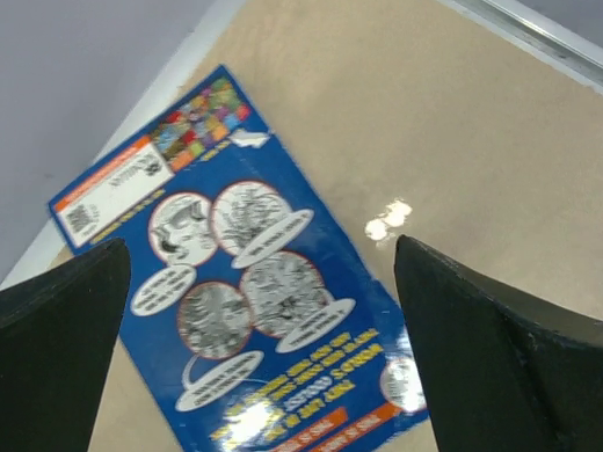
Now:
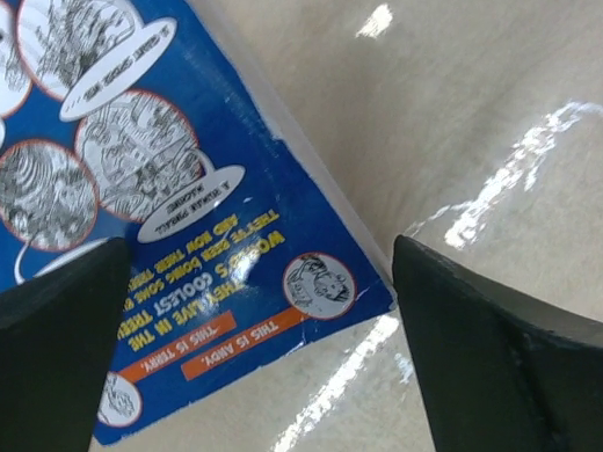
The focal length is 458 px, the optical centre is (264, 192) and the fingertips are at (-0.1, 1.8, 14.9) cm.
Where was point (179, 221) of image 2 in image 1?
[307, 337]
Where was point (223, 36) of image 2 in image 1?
[342, 220]
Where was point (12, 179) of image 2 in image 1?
[193, 307]
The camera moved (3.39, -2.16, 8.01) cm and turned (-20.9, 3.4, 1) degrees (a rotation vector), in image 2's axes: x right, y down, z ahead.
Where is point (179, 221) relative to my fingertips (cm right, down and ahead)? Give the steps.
In image 1: (307, 337)
Lens distortion: small
With the camera's turn undone = (307, 337) rotated by (20.9, -3.4, -1) degrees = (279, 165)
Disparity in x = 279 - 179 = 100 px
Pixels from centre = 279 - 264 = 15 px
Depth = (focal length * move right - pixels from centre * move ahead) / disparity = (458 * 3.39 - 15 * 8.01) / 100 = (1552.62 - 120.15) / 100 = 1432.47 / 100 = 14.3 cm
Right of the camera = (x - centre x) * depth / focal length = (179 - 264) * 14.3 / 458 = -2.7 cm
Down from the camera = (y - centre y) * depth / focal length = (221 - 192) * 14.3 / 458 = 0.9 cm
Offset = (right, down, depth) - fingertips = (-2.7, 0.9, 14.3) - (-0.1, 1.8, 14.9) = (-2.6, -0.9, -0.6) cm
Between the fingers? maybe
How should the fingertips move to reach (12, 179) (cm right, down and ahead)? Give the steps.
In image 1: (193, 307)
Lens distortion: small
With the camera's turn undone = (193, 307) rotated by (20.9, -3.4, -1) degrees = (167, 139)
Disparity in x = 167 - 12 = 155 px
Pixels from centre = 167 - 264 = -97 px
Depth = (focal length * move right - pixels from centre * move ahead) / disparity = (458 * 3.39 - (-97) * 8.01) / 155 = (1552.62 - (-776.97)) / 155 = 2329.59 / 155 = 15.0 cm
Right of the camera ≈ -8.4 cm
Down from the camera ≈ -0.5 cm
Offset = (right, down, depth) - fingertips = (-8.4, -0.5, 15.0) - (-0.1, 1.8, 14.9) = (-8.3, -2.3, 0.1) cm
Between the fingers? no
